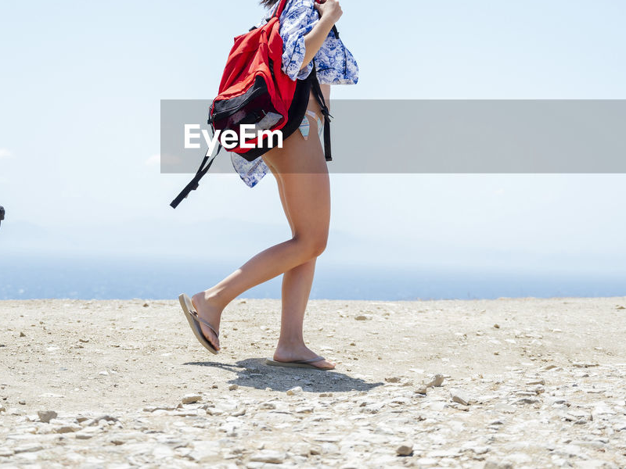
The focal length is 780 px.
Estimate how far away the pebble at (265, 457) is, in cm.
213.7
